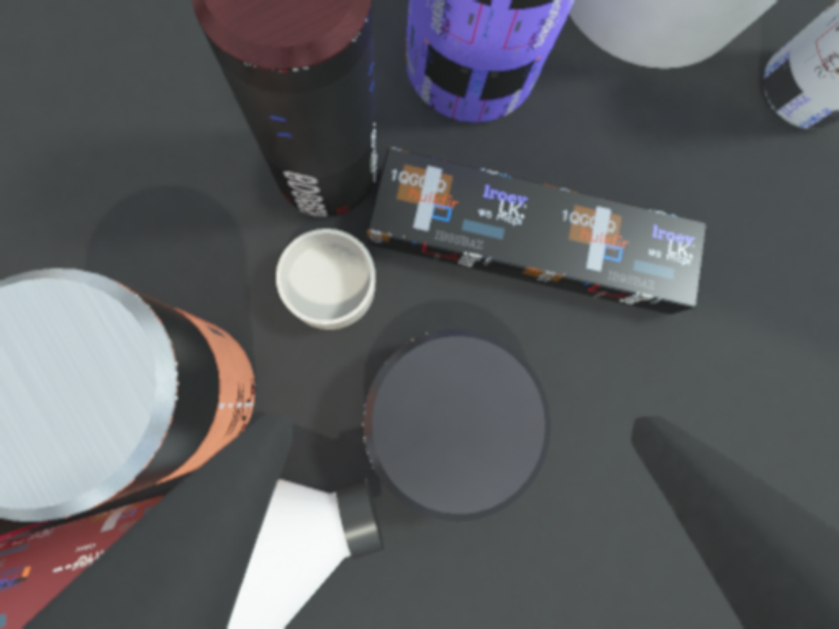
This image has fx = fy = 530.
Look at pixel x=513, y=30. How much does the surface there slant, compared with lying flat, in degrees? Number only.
90
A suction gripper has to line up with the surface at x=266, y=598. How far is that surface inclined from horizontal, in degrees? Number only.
40
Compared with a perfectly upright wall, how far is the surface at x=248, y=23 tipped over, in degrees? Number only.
90
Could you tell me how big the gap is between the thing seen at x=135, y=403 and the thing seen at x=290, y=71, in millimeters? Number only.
73
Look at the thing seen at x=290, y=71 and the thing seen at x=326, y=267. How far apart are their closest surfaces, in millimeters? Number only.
12
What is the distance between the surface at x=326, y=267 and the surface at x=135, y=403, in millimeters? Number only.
133
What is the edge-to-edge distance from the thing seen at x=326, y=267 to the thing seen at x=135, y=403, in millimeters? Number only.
31
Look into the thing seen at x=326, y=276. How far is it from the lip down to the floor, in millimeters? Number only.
18
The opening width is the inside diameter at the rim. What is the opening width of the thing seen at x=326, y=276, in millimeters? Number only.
43
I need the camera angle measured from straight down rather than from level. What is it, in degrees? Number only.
10
